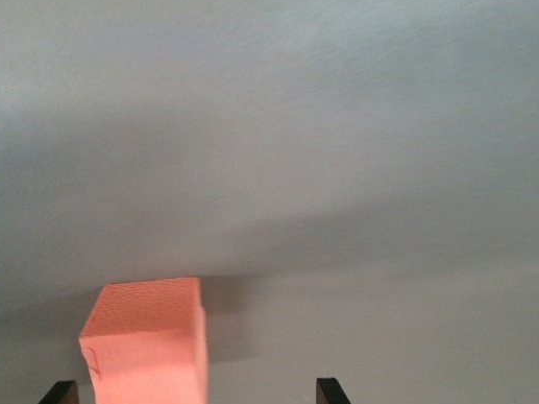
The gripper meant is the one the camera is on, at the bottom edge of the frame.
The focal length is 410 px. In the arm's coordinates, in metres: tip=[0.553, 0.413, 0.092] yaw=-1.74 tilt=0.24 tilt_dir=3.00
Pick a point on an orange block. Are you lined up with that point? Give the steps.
Orange block: pixel (142, 339)
Where the gripper would land: (203, 304)
Gap right in the image ≈ -0.028 m
Gap up in the image ≈ -0.001 m
Image right, in the arm's axes = (cos(yaw), sin(yaw)) = (cos(-1.74), sin(-1.74)) = (-0.168, -0.986)
Image up, in the arm's axes = (-sin(yaw), cos(yaw)) = (0.986, -0.168)
Move = gap right × image right + gap up × image up = -0.028 × (-0.168, -0.986) + (-0.001) × (0.986, -0.168) = (0.004, 0.028) m
Goal = tip + move = (0.553, 0.413) + (0.004, 0.028) = (0.557, 0.441) m
Length of the move = √(0.004² + 0.028²) = 0.028 m
Lined up (within 0.02 m)? 0.028 ≥ 0.02, so no
